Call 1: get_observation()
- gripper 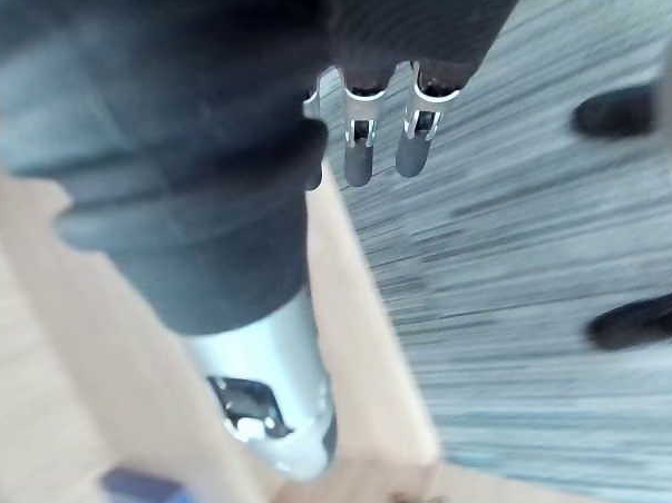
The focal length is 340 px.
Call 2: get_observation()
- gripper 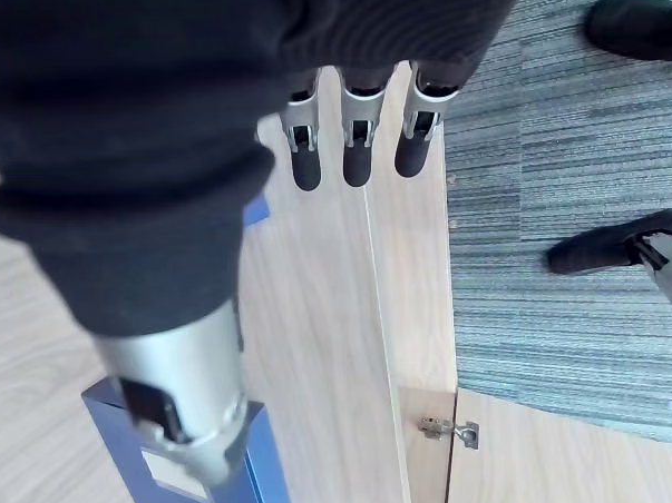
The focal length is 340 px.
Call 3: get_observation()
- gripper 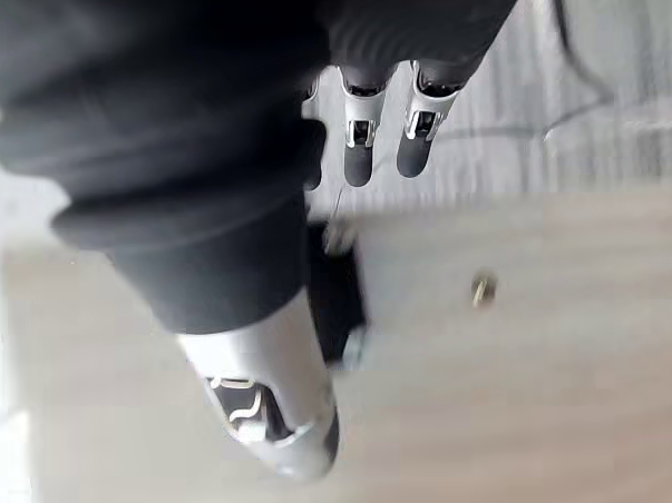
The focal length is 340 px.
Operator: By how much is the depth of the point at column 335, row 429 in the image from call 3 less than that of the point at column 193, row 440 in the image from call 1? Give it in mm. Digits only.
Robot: 306
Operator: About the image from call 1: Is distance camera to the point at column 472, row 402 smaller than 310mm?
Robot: No.
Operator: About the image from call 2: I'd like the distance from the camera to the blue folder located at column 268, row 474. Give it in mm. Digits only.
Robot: 308
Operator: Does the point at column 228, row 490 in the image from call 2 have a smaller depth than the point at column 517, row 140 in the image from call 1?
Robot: Yes.
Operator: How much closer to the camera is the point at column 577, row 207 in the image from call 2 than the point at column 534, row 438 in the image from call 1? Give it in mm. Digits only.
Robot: 101
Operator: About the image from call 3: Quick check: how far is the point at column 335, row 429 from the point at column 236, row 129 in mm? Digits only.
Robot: 76
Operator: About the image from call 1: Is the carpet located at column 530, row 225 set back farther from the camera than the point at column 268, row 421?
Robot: Yes.
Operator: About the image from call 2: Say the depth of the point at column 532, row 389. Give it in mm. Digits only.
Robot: 709
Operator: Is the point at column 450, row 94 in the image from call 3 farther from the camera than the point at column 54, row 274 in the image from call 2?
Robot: Yes.
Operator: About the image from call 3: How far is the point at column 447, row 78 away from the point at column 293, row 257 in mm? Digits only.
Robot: 95
